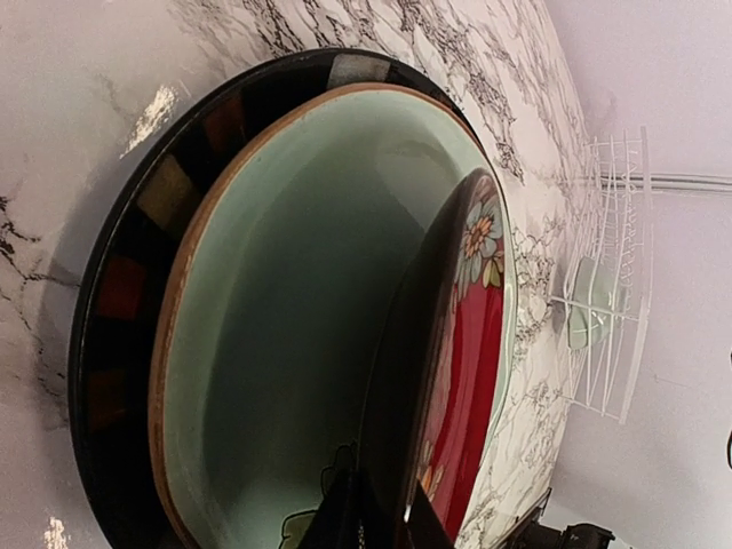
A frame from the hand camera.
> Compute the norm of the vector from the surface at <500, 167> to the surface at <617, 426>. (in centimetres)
68.7
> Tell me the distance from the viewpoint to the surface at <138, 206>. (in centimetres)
6.1
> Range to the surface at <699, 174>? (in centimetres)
63.4
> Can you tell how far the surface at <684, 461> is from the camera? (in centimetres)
54.6
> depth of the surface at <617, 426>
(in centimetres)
65.7
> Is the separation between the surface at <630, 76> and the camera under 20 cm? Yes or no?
no
